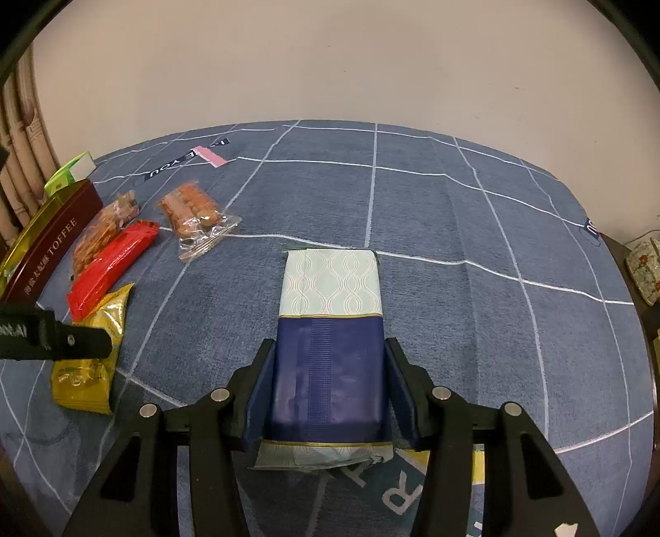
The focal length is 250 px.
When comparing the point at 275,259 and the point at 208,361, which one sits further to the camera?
the point at 275,259

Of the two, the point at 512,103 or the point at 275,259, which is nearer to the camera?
the point at 275,259

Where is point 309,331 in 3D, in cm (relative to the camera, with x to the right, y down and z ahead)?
(-0.9, 2.3, 11.5)

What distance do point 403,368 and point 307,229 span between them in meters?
0.13

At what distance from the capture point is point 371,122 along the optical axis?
345 mm

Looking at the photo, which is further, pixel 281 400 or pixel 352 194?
pixel 352 194

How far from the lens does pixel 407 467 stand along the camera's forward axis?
0.09 m

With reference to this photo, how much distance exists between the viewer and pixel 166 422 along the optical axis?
0.204 ft

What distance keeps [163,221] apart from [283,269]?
0.477ft

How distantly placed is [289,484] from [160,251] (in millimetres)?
191

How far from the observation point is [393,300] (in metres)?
0.15

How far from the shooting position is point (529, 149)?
0.938 feet

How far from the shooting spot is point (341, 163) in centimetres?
25.1

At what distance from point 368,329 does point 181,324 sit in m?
0.11

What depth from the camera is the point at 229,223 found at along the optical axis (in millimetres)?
191

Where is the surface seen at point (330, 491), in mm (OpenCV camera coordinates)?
(1, 90, 82)

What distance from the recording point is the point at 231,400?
0.239 ft
